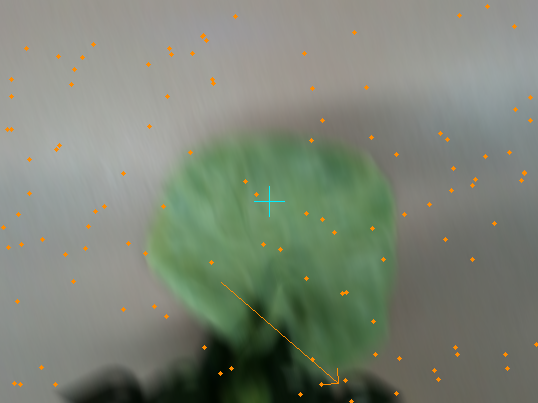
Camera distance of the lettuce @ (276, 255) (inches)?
The camera sees the lettuce @ (276, 255) at a depth of 5.5 in.
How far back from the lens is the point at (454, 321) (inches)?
From the viewpoint of this photo, the point at (454, 321) is 6.2 in away.
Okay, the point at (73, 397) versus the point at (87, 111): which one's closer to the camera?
Of the point at (73, 397) and the point at (87, 111), the lower depth value goes to the point at (73, 397).
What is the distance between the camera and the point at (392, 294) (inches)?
Seen from the camera, the point at (392, 294) lies at a depth of 6.1 in.
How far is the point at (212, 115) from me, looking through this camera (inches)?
Looking through the camera, the point at (212, 115) is about 5.8 in away.
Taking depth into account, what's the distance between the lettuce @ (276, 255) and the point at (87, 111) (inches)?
The lettuce @ (276, 255) and the point at (87, 111) are 3.5 in apart.
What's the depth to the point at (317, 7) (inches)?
Relative to the camera, the point at (317, 7) sits at a depth of 5.6 in.
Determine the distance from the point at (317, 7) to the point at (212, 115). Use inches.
The actual distance between the point at (317, 7) and the point at (212, 115) is close to 2.2 in.
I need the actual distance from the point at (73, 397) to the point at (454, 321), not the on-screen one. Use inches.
The actual distance between the point at (73, 397) and the point at (454, 321) is close to 5.6 in.
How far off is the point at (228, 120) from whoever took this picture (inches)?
The range from the camera to the point at (228, 120) is 5.8 in.
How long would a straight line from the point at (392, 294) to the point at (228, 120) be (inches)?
The point at (392, 294) and the point at (228, 120) are 3.8 in apart.
